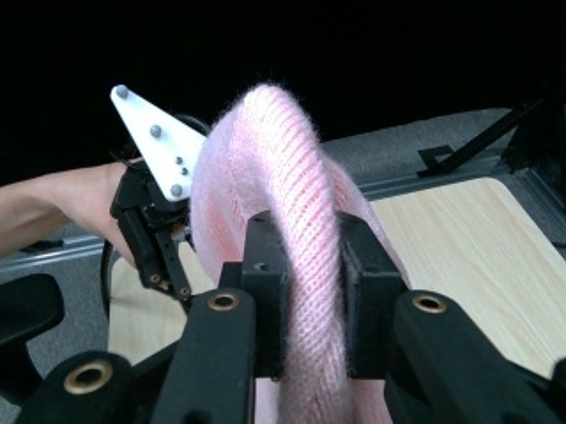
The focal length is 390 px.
Need to know if the spot at (393, 181) is further from the camera than the spot at (188, 145). yes
Is the spot at (462, 198) nearer to the camera than the spot at (441, 182), or the other way round? I'd say the spot at (462, 198).
Which sits further from the lens, the spot at (135, 179) or the spot at (237, 87)? It would be the spot at (237, 87).
i need the depth for the spot at (152, 297) Looks like 50.1 centimetres.
